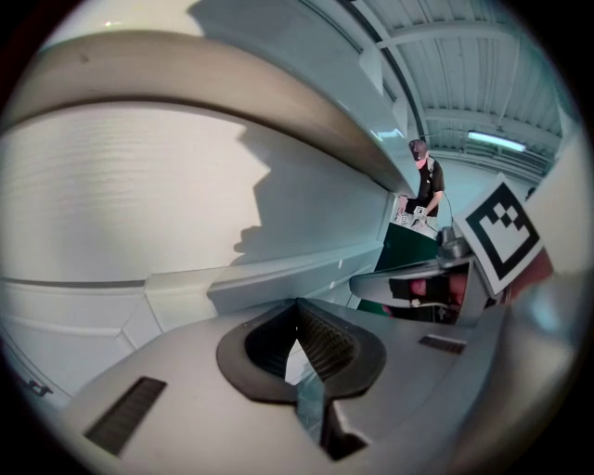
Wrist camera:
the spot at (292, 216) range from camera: 11 cm
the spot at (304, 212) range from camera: 11 cm
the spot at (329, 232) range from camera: 13 cm
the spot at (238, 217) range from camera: 9 cm
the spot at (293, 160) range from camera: 10 cm
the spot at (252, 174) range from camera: 8 cm
